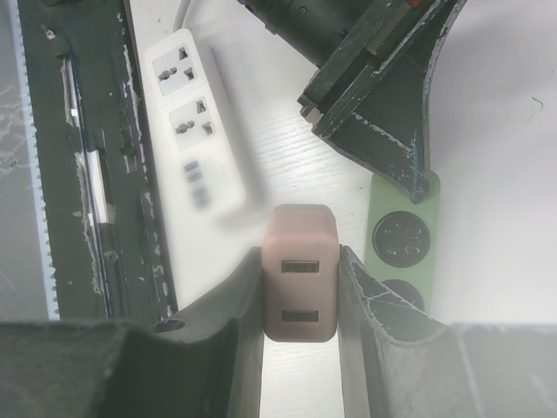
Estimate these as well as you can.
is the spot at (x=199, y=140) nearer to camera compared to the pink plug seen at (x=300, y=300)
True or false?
False

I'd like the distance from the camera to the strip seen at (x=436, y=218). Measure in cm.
24.1

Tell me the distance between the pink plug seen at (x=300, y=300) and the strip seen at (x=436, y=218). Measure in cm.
15.3

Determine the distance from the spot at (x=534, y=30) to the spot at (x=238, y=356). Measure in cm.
30.4

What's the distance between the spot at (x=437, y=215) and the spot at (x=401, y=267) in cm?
4.2

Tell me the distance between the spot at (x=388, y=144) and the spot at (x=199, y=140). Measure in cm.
15.0

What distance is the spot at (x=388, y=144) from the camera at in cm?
21.4

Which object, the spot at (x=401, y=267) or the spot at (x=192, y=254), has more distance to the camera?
spot at (x=192, y=254)

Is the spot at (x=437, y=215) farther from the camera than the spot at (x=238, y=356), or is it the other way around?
spot at (x=437, y=215)

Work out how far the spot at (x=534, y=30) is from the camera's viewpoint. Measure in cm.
25.4

